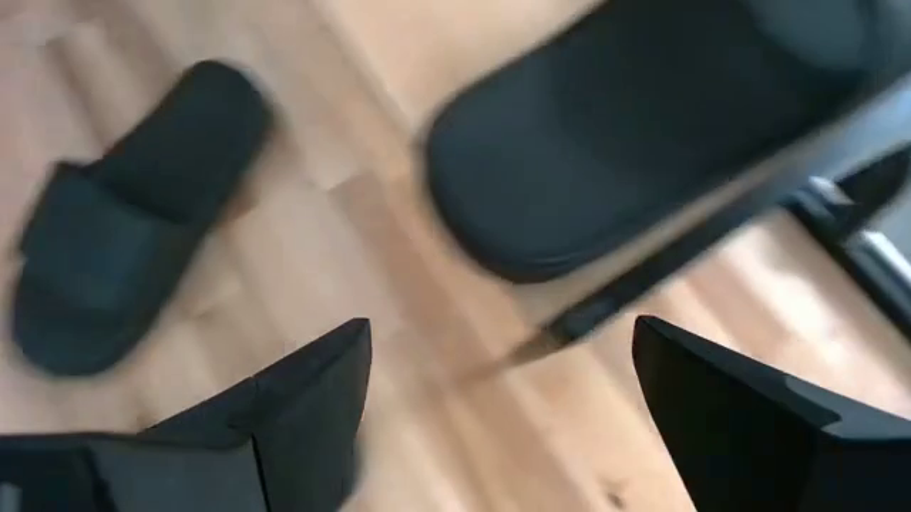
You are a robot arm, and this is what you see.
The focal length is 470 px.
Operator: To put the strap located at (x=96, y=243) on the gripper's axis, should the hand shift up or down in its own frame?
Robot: down
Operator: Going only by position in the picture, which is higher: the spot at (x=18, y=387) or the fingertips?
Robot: the fingertips
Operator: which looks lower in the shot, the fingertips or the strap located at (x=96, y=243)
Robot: the fingertips
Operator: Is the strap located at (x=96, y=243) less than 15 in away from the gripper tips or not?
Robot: yes
